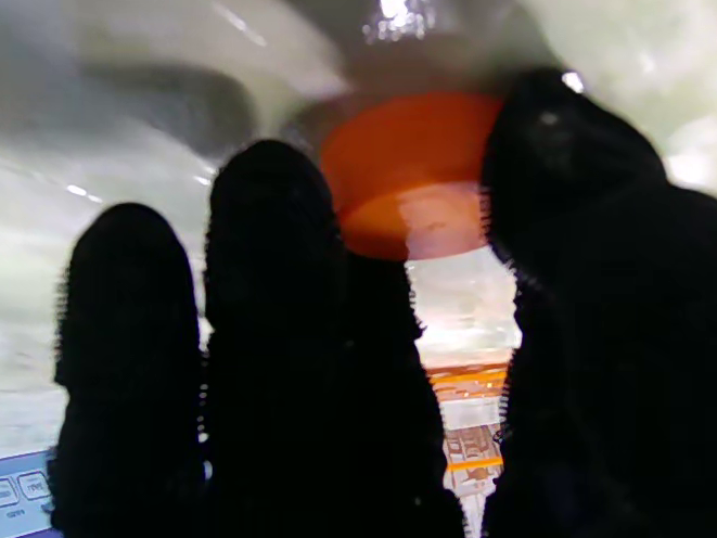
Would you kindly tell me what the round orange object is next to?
It is next to the dark gripper fingers.
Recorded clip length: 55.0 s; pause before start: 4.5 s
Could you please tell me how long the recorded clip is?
The recorded clip is 55.0 s long.
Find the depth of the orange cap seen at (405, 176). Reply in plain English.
9.0 cm.
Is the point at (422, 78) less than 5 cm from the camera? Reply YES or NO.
NO
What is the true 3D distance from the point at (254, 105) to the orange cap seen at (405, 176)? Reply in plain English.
That's roughly 2.4 cm.
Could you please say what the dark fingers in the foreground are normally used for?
Gripping and holding objects.
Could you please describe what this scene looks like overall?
Dark, fuzzy-edged gripper fingers fill much of the view, silhouetted against a pale, shiny background. A round orange object is visible among them, and there are orange strips farther back. Part of a bluish panel with key-like markings shows in the lower left corner.
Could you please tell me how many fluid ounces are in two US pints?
There are 32 US fluid ounces in two US pints.
